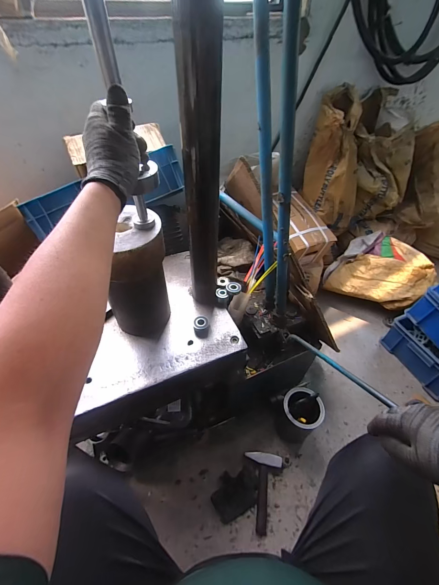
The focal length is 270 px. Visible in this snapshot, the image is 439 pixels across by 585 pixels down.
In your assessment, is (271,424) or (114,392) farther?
(271,424)

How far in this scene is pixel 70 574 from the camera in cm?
39.9

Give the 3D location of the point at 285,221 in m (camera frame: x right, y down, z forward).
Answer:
(0.142, -0.154, 0.584)

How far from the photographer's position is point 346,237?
1.445 meters

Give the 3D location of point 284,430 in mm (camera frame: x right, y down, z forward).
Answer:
(222, 471, 919)

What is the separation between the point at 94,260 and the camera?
287 millimetres

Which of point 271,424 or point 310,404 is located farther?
point 271,424

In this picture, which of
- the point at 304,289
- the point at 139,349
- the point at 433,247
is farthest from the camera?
the point at 433,247

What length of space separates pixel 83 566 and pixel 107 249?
1.585ft

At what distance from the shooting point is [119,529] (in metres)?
0.446

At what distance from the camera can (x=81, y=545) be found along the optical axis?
1.379 ft

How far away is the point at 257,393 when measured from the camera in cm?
94.0

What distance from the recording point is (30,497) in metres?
0.177

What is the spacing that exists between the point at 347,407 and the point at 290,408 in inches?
12.33

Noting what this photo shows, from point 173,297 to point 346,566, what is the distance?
0.602 metres

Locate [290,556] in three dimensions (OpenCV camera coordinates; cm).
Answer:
(12.3, 45.8, 46.8)

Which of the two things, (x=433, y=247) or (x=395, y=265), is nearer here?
(x=395, y=265)

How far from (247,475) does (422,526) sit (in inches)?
20.52

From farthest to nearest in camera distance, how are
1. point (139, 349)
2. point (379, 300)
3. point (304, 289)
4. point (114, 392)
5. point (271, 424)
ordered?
point (379, 300), point (271, 424), point (304, 289), point (139, 349), point (114, 392)

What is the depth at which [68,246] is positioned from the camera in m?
0.269

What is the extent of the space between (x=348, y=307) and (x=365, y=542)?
1.036 metres

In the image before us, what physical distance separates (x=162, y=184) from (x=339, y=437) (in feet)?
3.258

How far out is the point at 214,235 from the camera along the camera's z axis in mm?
579
